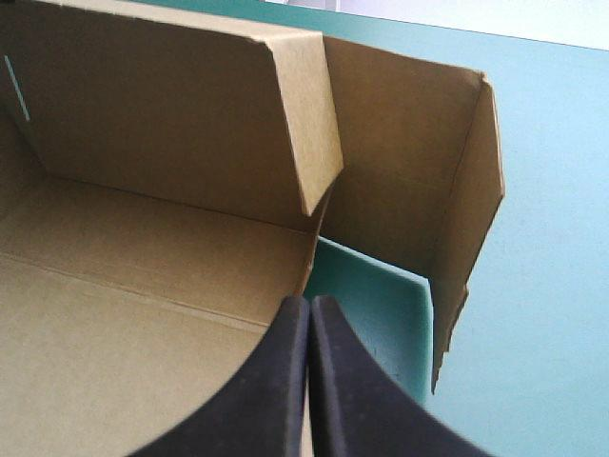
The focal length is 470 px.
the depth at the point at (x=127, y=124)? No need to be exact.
approximately 0.36 m

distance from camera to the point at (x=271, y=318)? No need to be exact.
approximately 0.36 m

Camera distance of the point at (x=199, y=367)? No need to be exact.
approximately 0.34 m

